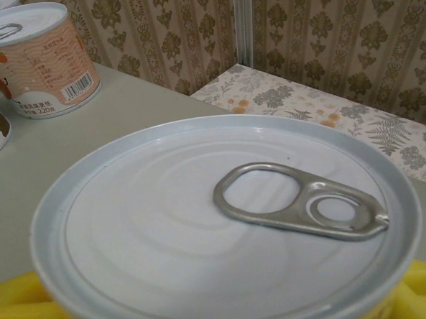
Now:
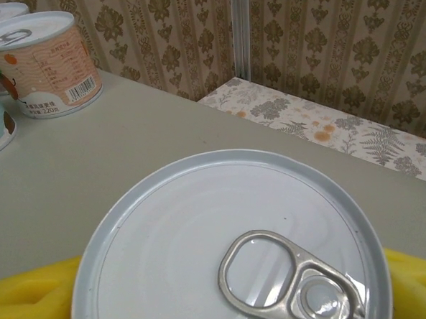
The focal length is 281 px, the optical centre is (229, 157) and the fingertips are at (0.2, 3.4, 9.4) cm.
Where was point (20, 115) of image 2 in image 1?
[15, 115]
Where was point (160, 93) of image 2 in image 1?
[161, 89]
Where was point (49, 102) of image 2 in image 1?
[44, 102]
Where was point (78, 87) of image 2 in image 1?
[74, 85]
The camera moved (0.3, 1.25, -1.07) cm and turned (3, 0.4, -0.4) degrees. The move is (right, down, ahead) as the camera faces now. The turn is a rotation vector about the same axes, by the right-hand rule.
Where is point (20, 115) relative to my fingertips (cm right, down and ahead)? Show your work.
Same point in image 1: (15, 115)
Lens distortion: small
Without the rotation = (15, 115) rotated by (-3, -0.4, 0.4) degrees = (14, 128)
Disparity in y = 128 - 115 = 13 px
Pixels from centre = 128 - 157 = -29 px
Depth = (focal length * move down - pixels from centre * move ahead) / disparity = (281 * 1.25 - (-29) * (-1.07)) / 13 = (351.25 - 31.03) / 13 = 320.22 / 13 = 24.6 cm
Right of the camera: about -18.6 cm
Down from the camera: about -3.8 cm
Offset = (right, down, depth) - fingertips = (-18.6, -3.8, 24.6) - (0.2, 3.4, 9.4) = (-18.8, -7.2, 15.2) cm
If I closed now, would that point be between the fingertips? no
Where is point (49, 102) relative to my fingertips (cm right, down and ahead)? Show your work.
Same point in image 1: (44, 102)
Lens distortion: small
Without the rotation = (44, 102) rotated by (-3, -0.4, 0.4) degrees = (43, 116)
Disparity in y = 116 - 102 = 14 px
Pixels from centre = 116 - 157 = -41 px
Depth = (focal length * move down - pixels from centre * move ahead) / disparity = (281 * 1.25 - (-41) * (-1.07)) / 14 = (351.25 - 43.87) / 14 = 307.38 / 14 = 22.0 cm
Right of the camera: about -14.3 cm
Down from the camera: about -4.4 cm
Offset = (right, down, depth) - fingertips = (-14.3, -4.4, 22.0) - (0.2, 3.4, 9.4) = (-14.5, -7.8, 12.6) cm
If I closed now, would that point be between the fingertips? no
